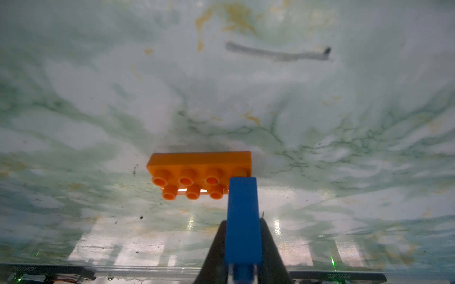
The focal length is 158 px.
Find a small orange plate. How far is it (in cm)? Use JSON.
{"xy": [199, 162], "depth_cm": 9.2}
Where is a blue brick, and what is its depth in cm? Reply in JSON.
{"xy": [242, 216], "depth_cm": 7.4}
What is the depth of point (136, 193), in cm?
13.0
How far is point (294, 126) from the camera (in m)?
0.087
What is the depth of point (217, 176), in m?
0.091
